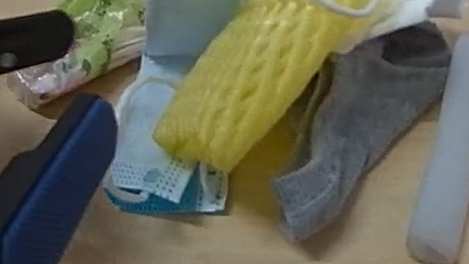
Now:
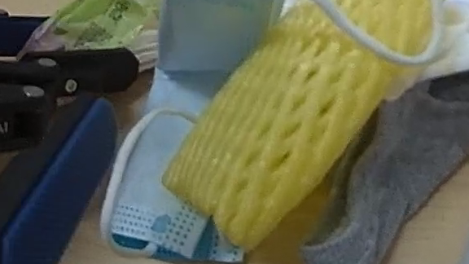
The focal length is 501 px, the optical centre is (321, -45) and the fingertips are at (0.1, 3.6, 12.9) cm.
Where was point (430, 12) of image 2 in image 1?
out of view
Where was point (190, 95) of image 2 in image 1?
[174, 73]
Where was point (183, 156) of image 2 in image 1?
[170, 111]
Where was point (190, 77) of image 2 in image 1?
[174, 60]
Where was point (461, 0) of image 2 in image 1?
out of view
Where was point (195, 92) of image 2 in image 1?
[179, 71]
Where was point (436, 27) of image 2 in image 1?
out of view
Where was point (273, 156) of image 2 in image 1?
[243, 89]
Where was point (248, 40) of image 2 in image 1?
[223, 16]
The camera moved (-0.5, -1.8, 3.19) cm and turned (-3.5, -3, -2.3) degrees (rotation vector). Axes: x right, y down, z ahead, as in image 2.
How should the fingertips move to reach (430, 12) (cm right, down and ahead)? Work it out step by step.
Same point in image 1: out of view, so can't triangulate
Depth: about 14.0 cm
Right of the camera = (x - centre x) * depth / focal length = (430 - 321) * 14.0 / 501 = 3.0 cm
Down from the camera = (y - centre y) * depth / focal length = (12 - (-45)) * 14.0 / 501 = 1.6 cm
Offset = (right, down, depth) - fingertips = (3.0, 1.6, 14.0) - (0.1, 3.6, 12.9) = (2.9, -2.0, 1.1) cm
Would the fingertips close on that exact spot? no
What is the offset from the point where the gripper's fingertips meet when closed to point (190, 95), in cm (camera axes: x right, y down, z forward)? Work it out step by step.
Same point in image 1: (174, 73)
Lens distortion: significant, but it mostly cancels in the depth
Without the rotation = (174, 73) rotated by (3.5, 3, 2.3) degrees = (200, 34)
Parallax in y = 34 - 95 = -61 px
Pixels from centre = 34 - (-45) = 79 px
Depth = (focal length * move down - pixels from centre * move ahead) / parallax = (501 * (-1.8) - 79 * 3.19) / (-61) = (-901.8 - 252.01) / (-61) = -1153.81 / (-61) = 18.9 cm
Right of the camera: about -5.2 cm
Down from the camera: about 5.6 cm
Offset = (right, down, depth) - fingertips = (-5.2, 5.6, 18.9) - (0.1, 3.6, 12.9) = (-5.3, 2.0, 6.0) cm
Would the fingertips close on that exact spot? no
